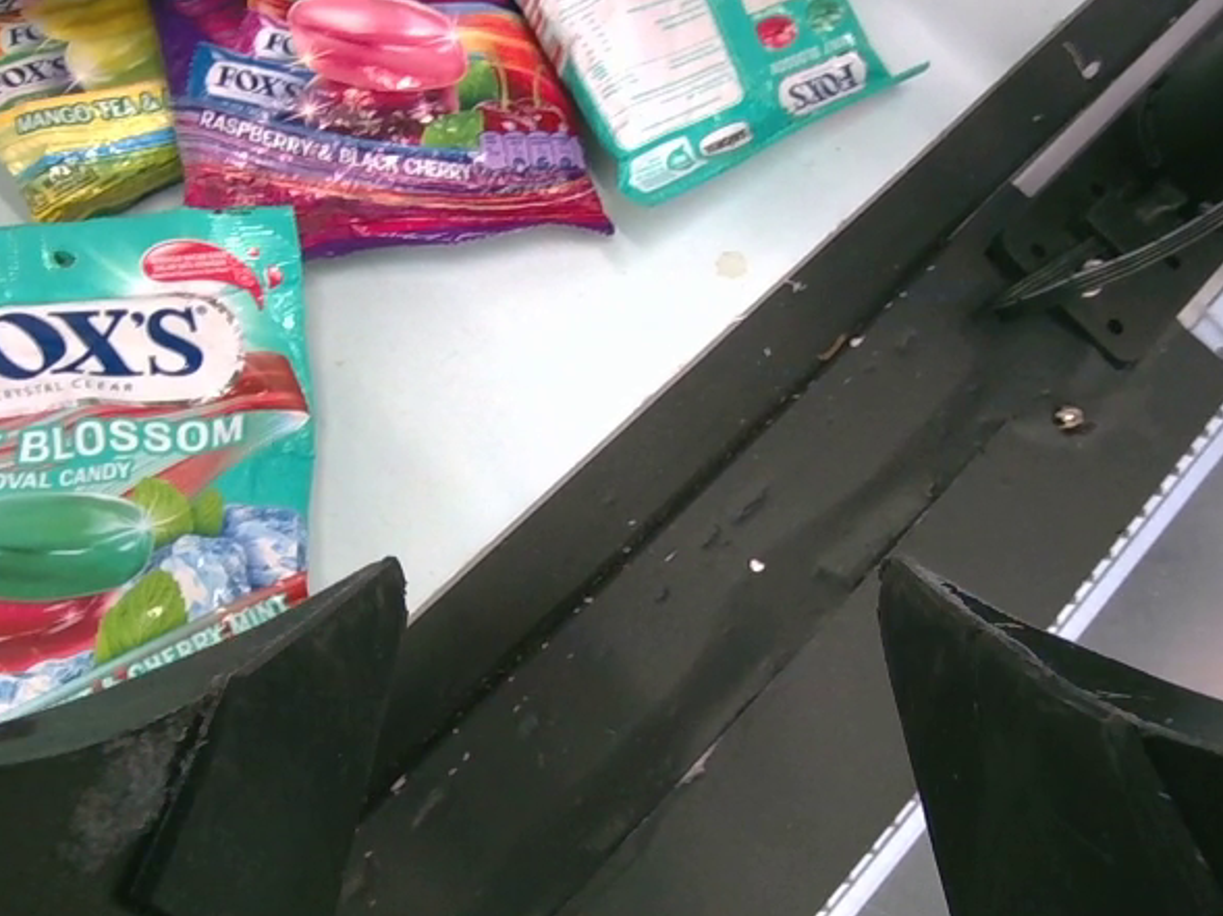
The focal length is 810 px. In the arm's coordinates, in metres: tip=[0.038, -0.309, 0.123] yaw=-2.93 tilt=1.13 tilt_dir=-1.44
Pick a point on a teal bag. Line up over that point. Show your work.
Teal bag: pixel (690, 75)
Where the gripper would land: (587, 628)
Offset right in the image ≈ 0.030 m
Offset up in the image ≈ 0.184 m
Image right, in the arm's axes = (cos(yaw), sin(yaw)) = (cos(-2.93), sin(-2.93)) = (-0.978, -0.210)
Image up, in the arm's axes = (-sin(yaw), cos(yaw)) = (0.210, -0.978)
Move = offset right × image right + offset up × image up = 0.030 × (-0.978, -0.210) + 0.184 × (0.210, -0.978) = (0.009, -0.186) m
Target = tip + move = (0.038, -0.309) + (0.009, -0.186) = (0.047, -0.495) m
Distance to move = √(0.009² + (-0.186)²) = 0.186 m
Lined up to begin with (within 0.02 m)? 0.186 ≥ 0.02, so no
